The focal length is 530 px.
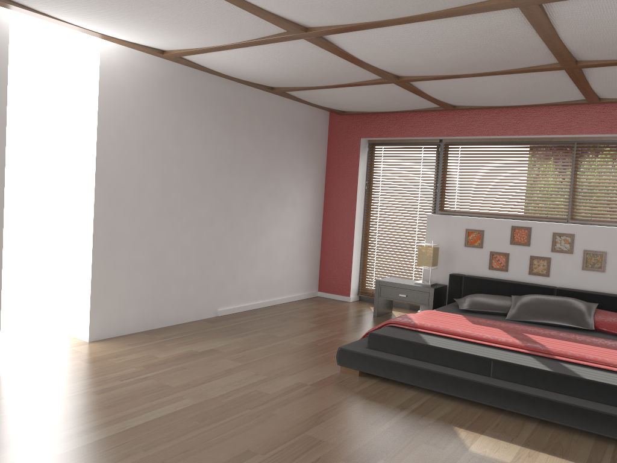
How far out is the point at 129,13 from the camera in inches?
126

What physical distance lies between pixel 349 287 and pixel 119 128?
3.60 m

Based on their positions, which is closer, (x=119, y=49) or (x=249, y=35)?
(x=249, y=35)

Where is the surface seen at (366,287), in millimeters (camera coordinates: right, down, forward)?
(752, 736, 6980)

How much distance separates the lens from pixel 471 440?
2.98 metres

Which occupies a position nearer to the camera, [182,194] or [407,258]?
[182,194]

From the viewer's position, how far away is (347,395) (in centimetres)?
354

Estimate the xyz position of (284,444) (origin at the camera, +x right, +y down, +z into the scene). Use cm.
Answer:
(-12, 111, 279)

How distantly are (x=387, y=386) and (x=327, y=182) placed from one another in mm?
3750

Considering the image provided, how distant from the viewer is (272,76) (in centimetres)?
460

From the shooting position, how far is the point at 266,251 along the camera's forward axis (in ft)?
20.4

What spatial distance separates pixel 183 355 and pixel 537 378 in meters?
2.55

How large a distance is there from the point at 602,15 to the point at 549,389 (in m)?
2.19

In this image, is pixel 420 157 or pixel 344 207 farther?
pixel 344 207

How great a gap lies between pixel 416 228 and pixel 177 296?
9.92 feet

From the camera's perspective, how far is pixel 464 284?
5.76 metres

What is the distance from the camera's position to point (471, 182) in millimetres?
6231

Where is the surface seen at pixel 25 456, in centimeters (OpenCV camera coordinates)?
(-133, 105, 250)

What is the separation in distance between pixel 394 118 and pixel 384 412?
4114mm

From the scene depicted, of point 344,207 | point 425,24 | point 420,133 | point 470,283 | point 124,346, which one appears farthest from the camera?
point 344,207

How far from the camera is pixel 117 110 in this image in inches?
174

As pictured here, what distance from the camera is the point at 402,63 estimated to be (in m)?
3.99

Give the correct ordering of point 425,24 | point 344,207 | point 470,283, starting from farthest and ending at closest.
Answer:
point 344,207 > point 470,283 > point 425,24
